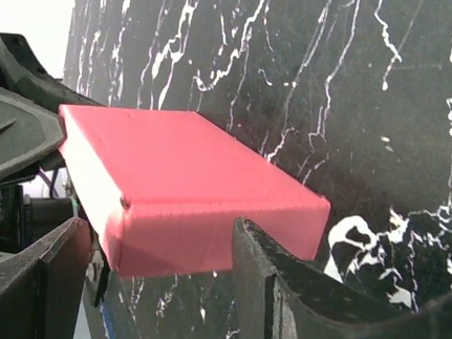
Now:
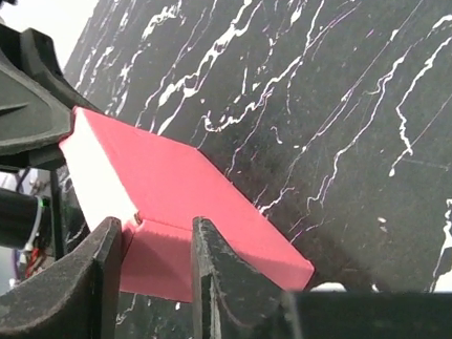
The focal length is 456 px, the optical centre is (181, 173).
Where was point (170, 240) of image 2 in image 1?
[165, 219]
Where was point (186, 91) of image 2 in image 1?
[173, 56]
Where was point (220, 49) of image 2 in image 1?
[194, 4]
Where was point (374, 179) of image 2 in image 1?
[369, 98]
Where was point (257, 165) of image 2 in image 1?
[254, 113]
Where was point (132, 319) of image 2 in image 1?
[179, 295]
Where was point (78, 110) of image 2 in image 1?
[65, 111]
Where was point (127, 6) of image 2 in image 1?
out of view
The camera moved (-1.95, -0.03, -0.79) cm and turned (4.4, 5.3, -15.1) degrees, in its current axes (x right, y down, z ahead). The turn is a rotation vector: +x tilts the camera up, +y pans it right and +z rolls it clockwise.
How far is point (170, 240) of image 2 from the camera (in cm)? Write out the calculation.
Same point in image 1: (165, 219)
Lens distortion: small
Corrected for the turn = (165, 219) rotated by (-4.4, -5.3, 15.1) degrees = (106, 243)
Shift in x = 106 - 170 = -64 px
Pixels from centre = 106 - 181 = -75 px
Depth = (focal length * move right - pixels from centre * move ahead) / shift = (456 * (-1.95) - (-75) * (-0.79)) / (-64) = (-889.2 - 59.25) / (-64) = -948.45 / (-64) = 14.8 cm
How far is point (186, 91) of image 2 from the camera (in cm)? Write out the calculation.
Same point in image 1: (173, 56)
Lens distortion: small
Corrected for the turn = (173, 56) rotated by (-4.4, -5.3, 15.1) degrees = (157, 88)
Shift in x = 157 - 186 = -29 px
Pixels from centre = 157 - 181 = -24 px
Depth = (focal length * move right - pixels from centre * move ahead) / shift = (456 * (-1.95) - (-24) * (-0.79)) / (-29) = (-889.2 - 18.96) / (-29) = -908.16 / (-29) = 31.3 cm
